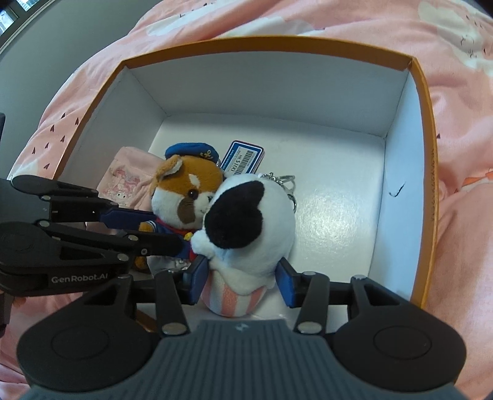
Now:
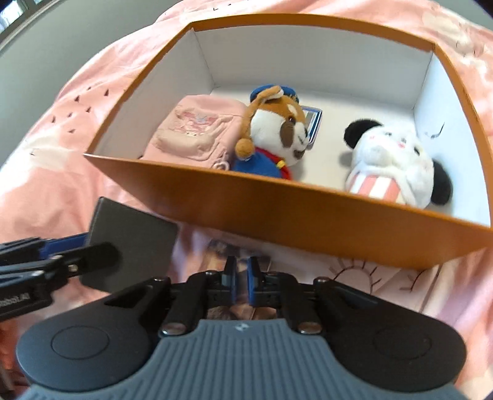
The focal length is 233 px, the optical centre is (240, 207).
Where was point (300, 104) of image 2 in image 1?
[246, 138]
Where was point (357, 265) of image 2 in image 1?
hidden
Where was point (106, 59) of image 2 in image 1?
[79, 81]
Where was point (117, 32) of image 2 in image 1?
[112, 28]
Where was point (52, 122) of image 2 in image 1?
[33, 153]
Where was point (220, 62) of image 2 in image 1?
[165, 93]
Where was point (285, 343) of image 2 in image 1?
on the gripper
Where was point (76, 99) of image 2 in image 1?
[51, 129]
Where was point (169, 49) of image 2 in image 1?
[98, 102]
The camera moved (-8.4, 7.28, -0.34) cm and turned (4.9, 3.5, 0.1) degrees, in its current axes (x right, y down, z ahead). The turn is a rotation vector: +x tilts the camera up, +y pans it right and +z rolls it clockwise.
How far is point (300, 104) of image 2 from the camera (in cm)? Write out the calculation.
Match in image 1: (246, 138)
Lens distortion: too large to triangulate
Depth ~ 26.2 cm
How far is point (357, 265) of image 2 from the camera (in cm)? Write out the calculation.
Match in image 1: hidden, so can't triangulate
Depth ~ 17.5 cm
